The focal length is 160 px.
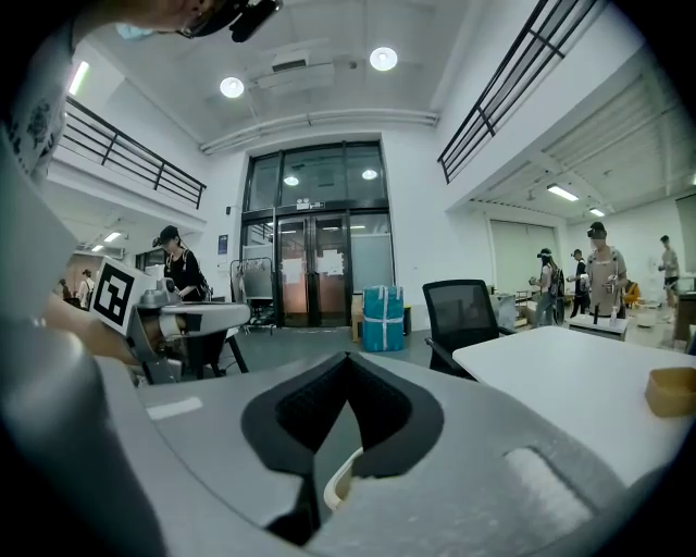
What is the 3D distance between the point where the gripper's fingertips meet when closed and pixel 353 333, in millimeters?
2571

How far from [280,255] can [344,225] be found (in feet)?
4.973

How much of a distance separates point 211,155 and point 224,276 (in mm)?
3638

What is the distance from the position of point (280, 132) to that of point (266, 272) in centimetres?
336.9

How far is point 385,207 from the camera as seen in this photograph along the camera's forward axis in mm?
3260

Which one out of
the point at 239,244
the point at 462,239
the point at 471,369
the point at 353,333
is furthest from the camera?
the point at 239,244

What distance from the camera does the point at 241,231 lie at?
3473 millimetres

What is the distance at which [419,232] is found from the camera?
9.802 ft

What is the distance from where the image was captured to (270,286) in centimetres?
331.6

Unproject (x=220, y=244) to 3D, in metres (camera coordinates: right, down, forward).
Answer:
(-2.919, -0.662, 3.194)

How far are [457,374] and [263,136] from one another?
5.198m

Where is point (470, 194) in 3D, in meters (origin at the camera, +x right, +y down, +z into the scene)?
(2.024, -1.309, 2.212)

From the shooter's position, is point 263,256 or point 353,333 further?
point 263,256

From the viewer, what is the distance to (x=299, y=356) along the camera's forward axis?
2040 mm

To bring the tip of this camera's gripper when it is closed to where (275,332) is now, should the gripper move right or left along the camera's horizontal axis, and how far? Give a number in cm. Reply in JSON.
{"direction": "left", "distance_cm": 143.0}

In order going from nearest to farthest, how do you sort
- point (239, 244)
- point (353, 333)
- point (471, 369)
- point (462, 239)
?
point (471, 369) < point (353, 333) < point (462, 239) < point (239, 244)

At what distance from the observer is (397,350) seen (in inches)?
81.13

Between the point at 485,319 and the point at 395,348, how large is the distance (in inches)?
56.55

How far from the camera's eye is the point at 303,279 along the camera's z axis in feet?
11.055

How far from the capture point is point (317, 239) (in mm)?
3370

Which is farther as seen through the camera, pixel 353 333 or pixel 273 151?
pixel 273 151

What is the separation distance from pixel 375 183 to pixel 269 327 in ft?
12.860

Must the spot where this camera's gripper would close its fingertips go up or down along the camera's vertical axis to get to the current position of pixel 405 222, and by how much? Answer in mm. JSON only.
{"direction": "up", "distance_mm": 1032}

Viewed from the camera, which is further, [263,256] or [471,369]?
[263,256]

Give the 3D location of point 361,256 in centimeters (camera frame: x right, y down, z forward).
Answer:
(27.5, -34.7, 333.0)

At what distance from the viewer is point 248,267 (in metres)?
3.175

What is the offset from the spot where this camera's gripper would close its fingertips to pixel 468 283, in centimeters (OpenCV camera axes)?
(82.2, 1.6, 86.9)
